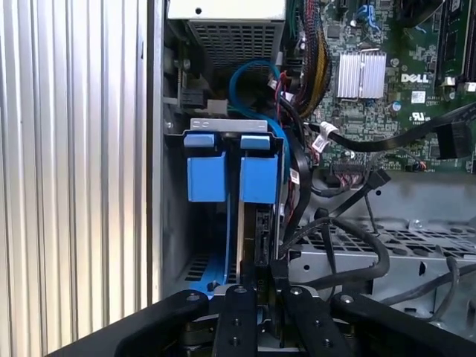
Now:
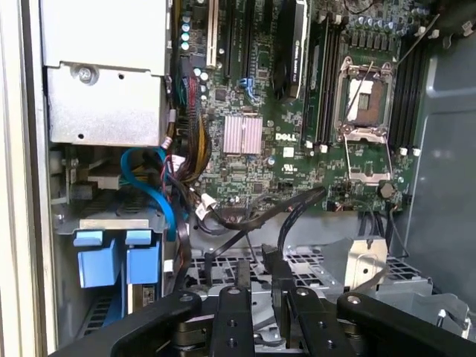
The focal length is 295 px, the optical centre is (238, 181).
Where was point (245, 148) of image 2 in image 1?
[363, 91]
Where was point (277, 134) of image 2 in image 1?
[404, 76]
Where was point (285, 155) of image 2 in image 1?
[413, 100]
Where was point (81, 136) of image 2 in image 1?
[199, 11]
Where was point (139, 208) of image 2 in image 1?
hidden
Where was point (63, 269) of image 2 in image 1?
[169, 185]
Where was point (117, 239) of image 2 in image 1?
[229, 151]
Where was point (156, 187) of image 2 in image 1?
[267, 116]
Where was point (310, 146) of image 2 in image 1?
[452, 82]
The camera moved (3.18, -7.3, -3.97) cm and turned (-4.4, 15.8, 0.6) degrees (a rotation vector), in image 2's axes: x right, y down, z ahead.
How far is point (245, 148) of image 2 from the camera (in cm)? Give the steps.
Match in image 1: (363, 91)
Lens distortion: small
With the camera's turn undone = (363, 91) rotated by (4.4, -15.8, -0.6) degrees = (276, 72)
Parallax in y = 72 - 148 = -76 px
Pixels from centre = 72 - 181 = -109 px
Depth = (focal length × move down - pixels from centre × move ahead) / parallax = (295 × (-7.3) - (-109) × (-3.97)) / (-76) = (-2153.5 - 432.73) / (-76) = -2586.23 / (-76) = 34.0 cm
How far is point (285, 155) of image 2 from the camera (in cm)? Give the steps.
Match in image 1: (413, 100)
Lens distortion: small
With the camera's turn undone = (413, 100) rotated by (4.4, -15.8, -0.6) degrees = (318, 84)
Parallax in y = 84 - 155 = -71 px
Pixels from centre = 84 - 181 = -97 px
Depth = (focal length × move down - pixels from centre × move ahead) / parallax = (295 × (-7.3) - (-97) × (-3.97)) / (-71) = (-2153.5 - 385.09) / (-71) = -2538.59 / (-71) = 35.8 cm
